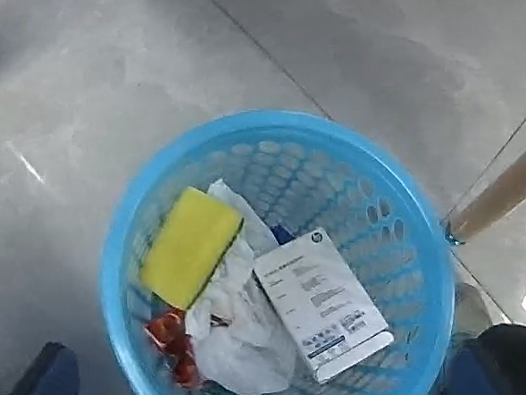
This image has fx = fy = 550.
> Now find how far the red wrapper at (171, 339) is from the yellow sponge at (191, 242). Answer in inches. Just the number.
3.5
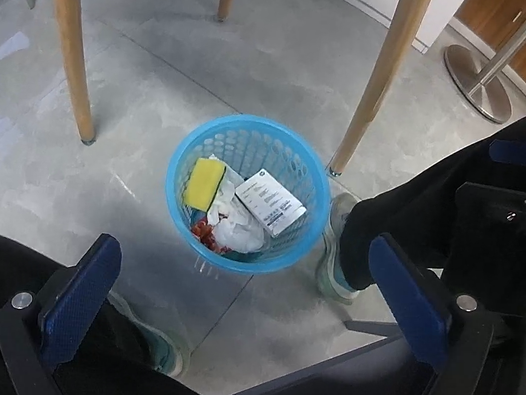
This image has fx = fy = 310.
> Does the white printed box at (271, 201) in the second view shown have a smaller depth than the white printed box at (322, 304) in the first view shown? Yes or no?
no
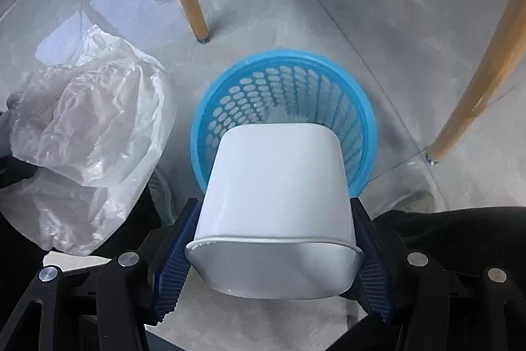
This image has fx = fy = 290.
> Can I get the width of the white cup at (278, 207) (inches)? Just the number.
2.0
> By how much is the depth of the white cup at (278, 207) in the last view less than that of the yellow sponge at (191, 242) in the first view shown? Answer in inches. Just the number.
12.0
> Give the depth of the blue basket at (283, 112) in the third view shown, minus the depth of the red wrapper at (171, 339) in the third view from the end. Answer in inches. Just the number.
6.2
